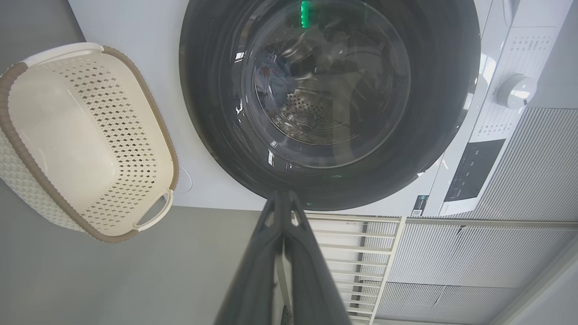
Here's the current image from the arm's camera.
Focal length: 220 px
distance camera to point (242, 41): 14 inches
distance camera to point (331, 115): 17 inches
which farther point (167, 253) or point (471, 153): point (167, 253)
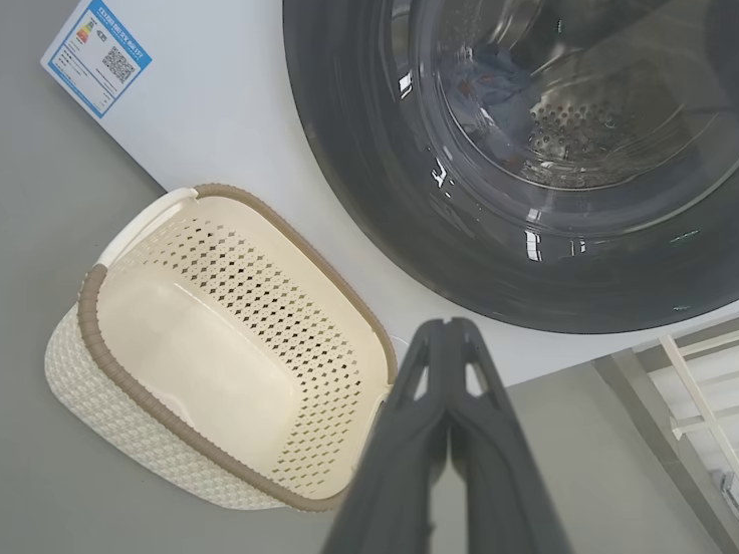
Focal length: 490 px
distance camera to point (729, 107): 13 inches
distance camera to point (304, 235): 21 inches
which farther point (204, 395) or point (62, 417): point (204, 395)
